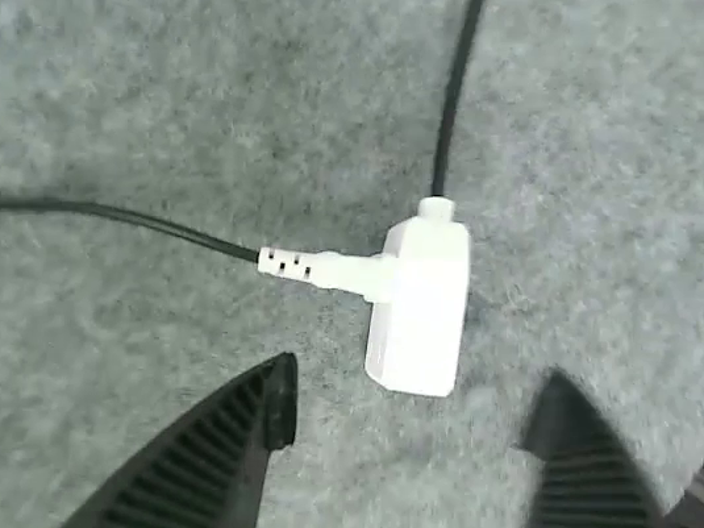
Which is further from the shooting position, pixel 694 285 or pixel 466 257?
pixel 694 285

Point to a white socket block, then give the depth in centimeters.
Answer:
[417, 307], 16.8 centimeters

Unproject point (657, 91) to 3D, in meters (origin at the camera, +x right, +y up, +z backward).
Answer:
(0.102, 0.057, -0.204)

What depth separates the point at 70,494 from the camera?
183 mm

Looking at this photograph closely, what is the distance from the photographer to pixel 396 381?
16.7 cm

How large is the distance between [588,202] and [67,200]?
0.546 feet

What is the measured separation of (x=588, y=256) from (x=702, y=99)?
6.5 cm

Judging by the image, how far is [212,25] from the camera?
18.3 cm

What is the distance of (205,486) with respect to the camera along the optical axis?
0.293ft

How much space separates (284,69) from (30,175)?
0.083 meters

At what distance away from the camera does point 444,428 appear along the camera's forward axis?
19.9 cm

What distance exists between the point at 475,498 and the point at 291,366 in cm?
11.5

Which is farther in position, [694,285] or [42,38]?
[694,285]

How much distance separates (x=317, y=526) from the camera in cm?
19.4

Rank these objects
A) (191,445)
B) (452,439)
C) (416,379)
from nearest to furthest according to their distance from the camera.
(191,445) < (416,379) < (452,439)

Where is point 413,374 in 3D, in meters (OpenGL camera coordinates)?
(0.017, -0.031, -0.167)

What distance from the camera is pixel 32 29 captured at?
17.5cm

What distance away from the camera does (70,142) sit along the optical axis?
0.585 ft
